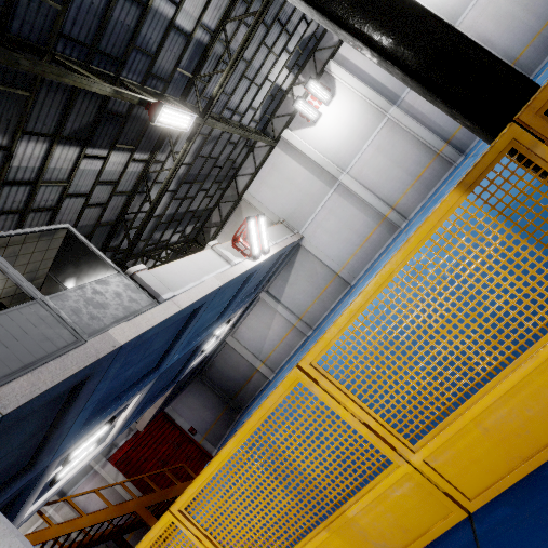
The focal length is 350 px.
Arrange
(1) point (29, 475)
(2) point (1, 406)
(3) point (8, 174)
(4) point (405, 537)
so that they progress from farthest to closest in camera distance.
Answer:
(3) point (8, 174) > (1) point (29, 475) > (2) point (1, 406) > (4) point (405, 537)

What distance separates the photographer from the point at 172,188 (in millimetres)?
15306

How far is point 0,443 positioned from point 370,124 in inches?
680

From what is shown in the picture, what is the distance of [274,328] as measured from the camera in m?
21.4

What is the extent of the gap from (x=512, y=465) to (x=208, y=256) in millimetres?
9933

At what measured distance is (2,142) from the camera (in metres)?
7.96

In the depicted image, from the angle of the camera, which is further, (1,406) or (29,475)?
(29,475)

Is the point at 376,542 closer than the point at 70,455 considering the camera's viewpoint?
Yes

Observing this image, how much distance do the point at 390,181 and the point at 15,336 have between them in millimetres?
15992

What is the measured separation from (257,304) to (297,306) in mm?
2534

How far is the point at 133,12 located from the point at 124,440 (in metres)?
18.1

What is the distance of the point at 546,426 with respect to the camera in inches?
81.8

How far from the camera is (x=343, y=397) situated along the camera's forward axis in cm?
245

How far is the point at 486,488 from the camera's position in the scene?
2299 millimetres

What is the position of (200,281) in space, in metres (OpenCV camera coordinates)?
(-2.05, 0.18, 9.94)

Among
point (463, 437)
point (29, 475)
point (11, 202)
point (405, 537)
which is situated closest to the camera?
point (463, 437)

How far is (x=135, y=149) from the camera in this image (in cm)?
1150

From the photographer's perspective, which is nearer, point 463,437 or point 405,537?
point 463,437

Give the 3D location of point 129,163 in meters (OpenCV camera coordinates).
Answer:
(-4.87, -3.77, 11.75)

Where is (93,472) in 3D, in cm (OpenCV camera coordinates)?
(-793, 873, 1642)

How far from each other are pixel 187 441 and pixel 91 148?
1632cm

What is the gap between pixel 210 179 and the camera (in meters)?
17.7

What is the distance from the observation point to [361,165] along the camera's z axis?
1717 centimetres
